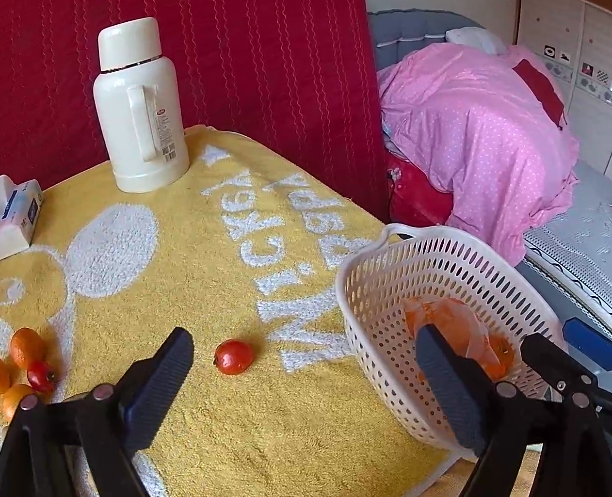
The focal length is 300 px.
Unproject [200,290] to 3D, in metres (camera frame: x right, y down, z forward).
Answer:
(-0.098, 0.039, 0.263)

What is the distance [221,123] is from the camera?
0.781 metres

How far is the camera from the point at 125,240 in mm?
299

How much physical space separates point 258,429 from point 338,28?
1121 mm

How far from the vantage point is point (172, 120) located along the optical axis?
35.3cm

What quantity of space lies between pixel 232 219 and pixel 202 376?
0.184 m

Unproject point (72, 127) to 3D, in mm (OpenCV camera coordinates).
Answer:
(-601, -310, 546)

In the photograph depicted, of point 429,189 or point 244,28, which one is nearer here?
point 244,28

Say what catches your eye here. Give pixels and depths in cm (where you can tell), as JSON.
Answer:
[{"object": "tissue pack", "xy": [8, 217]}, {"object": "red fruit", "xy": [40, 376]}, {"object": "white perforated basket", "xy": [355, 265], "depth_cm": 19.8}, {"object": "small red tomato", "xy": [233, 356], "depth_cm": 19.9}, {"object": "white thermos", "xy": [139, 105], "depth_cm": 27.3}]

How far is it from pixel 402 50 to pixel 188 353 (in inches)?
64.07

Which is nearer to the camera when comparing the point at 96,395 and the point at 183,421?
the point at 96,395

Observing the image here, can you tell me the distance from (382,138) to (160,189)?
0.974 metres

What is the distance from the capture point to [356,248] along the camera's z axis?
30.9cm

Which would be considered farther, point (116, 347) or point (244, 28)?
point (244, 28)

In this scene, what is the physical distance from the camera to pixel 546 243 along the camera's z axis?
807 mm

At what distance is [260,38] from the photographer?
2.395 ft

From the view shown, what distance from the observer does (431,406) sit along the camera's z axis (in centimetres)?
18.6

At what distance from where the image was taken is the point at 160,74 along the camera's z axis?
0.981ft
